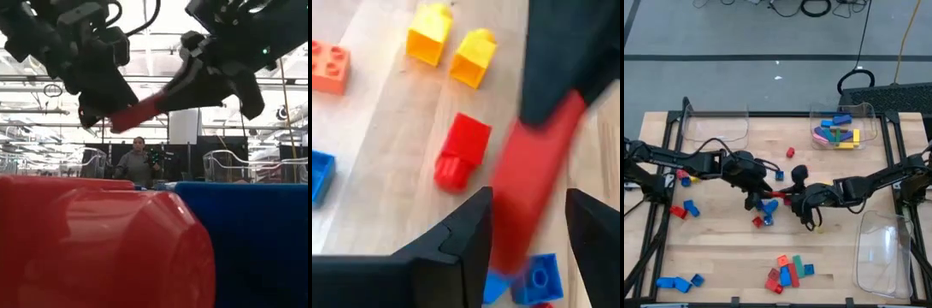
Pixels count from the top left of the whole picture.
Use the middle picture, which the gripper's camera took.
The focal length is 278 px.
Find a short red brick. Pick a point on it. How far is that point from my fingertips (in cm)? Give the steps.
Where the fingertips would meet: pixel (530, 205), depth ≈ 11.0 cm
Short red brick: pixel (461, 153), depth ≈ 20.7 cm
Forward = object depth - fingertip depth = 20.7 - 11.0 = 9.7 cm
Right of the fingertips ≈ -4.2 cm
Down from the fingertips ≈ -2.1 cm
Distance = √(forward² + right² + down²) = √(9.7² + (-4.2)² + (-2.1)²) = 10.8 cm
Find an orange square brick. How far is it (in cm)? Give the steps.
Pixel: (322, 65)
Edges: (317, 91), (327, 43)
Apparent size = √((327 - 317)² + (91 - 43)²) = 49 px
Physical size ≈ 3.7 cm
Depth = focal length × physical size / apparent size = 278 × 3.7 / 49 = 21.0 cm
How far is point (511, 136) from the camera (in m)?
0.111
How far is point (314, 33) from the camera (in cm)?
23.0
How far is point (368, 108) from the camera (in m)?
0.224
